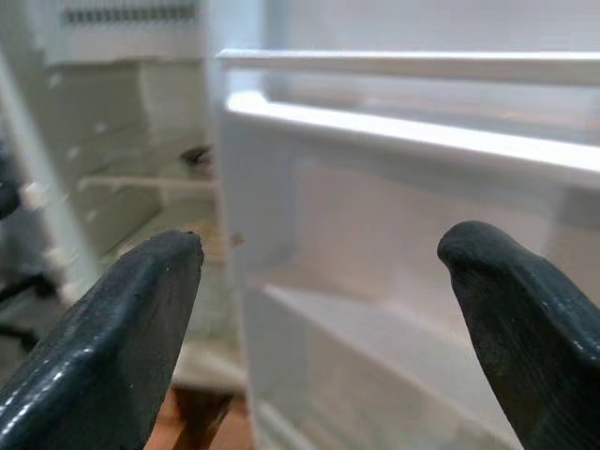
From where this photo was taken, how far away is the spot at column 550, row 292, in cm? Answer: 7 cm from the camera.
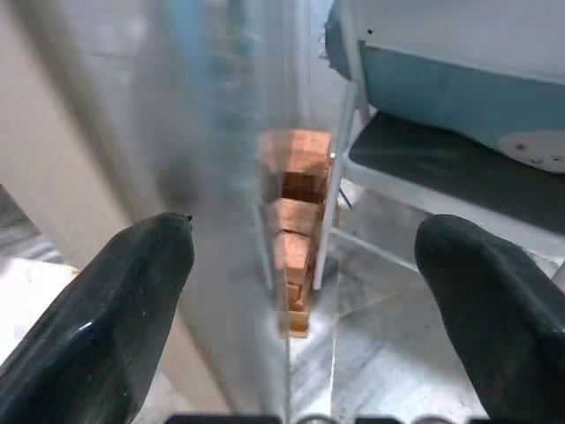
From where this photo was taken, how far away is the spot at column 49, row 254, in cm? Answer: 103 cm from the camera.
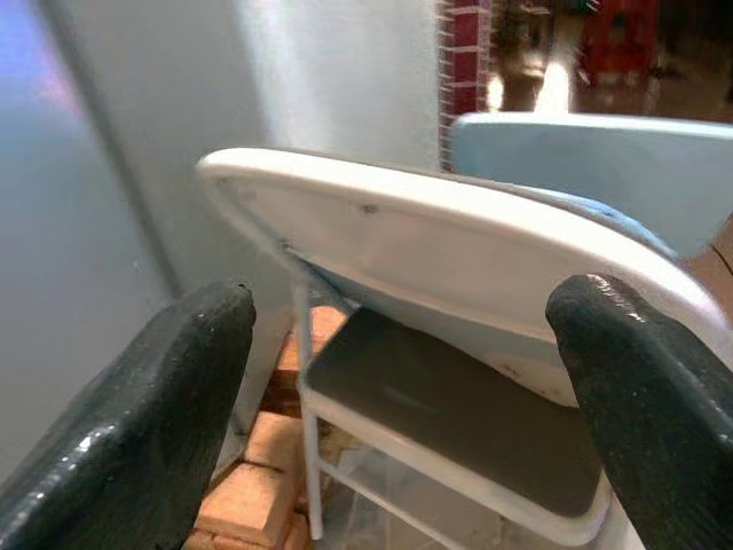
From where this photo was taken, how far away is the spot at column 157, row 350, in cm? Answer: 7 cm from the camera.
